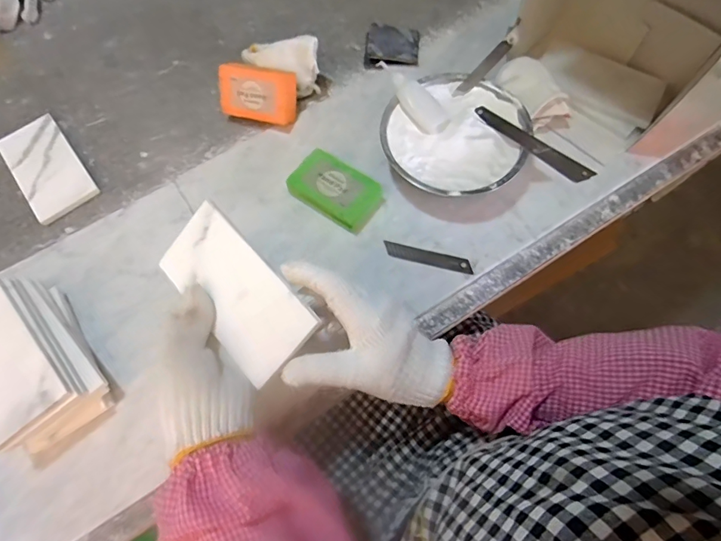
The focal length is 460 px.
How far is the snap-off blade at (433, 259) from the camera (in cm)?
50.3
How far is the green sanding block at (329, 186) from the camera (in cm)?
53.1
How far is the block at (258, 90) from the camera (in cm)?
56.6
